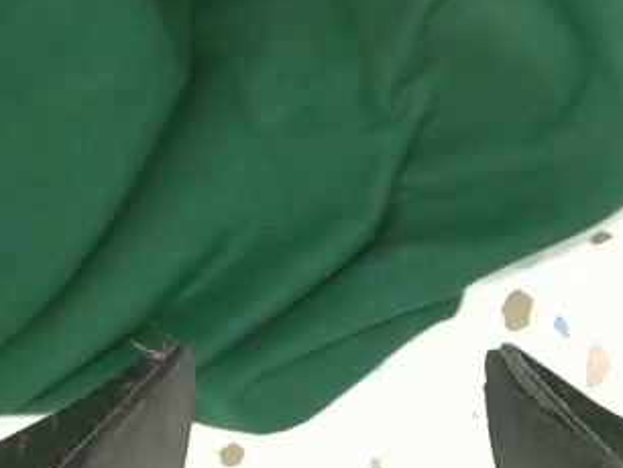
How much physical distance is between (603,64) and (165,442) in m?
0.232

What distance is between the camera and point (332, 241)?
324 millimetres

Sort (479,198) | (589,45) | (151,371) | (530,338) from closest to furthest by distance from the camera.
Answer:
(151,371) → (589,45) → (479,198) → (530,338)

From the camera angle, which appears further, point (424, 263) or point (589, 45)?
point (424, 263)

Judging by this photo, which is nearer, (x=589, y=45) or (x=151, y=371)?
(x=151, y=371)

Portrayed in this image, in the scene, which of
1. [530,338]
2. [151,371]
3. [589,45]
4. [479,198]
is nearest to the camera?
[151,371]

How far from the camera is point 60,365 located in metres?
0.277

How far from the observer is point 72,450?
92 mm

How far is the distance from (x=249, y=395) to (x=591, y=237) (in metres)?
0.165

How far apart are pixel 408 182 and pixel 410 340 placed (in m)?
0.080

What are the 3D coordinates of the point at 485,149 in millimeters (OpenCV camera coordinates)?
(69, -33, 316)

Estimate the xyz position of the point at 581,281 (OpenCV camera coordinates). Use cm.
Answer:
(11.7, 2.1, 34.2)

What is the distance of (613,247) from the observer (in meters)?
0.339

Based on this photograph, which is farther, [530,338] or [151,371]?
[530,338]

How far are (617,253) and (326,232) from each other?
126 mm

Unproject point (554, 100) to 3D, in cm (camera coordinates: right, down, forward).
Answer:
(9.3, -5.1, 30.3)

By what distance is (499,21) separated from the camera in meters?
0.305

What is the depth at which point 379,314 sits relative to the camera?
337 millimetres

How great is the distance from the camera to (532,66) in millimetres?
304

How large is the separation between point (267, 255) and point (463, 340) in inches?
3.99

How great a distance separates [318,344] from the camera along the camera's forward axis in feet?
1.132

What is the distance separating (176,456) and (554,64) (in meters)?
0.225

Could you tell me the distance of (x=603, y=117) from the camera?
29.7 cm
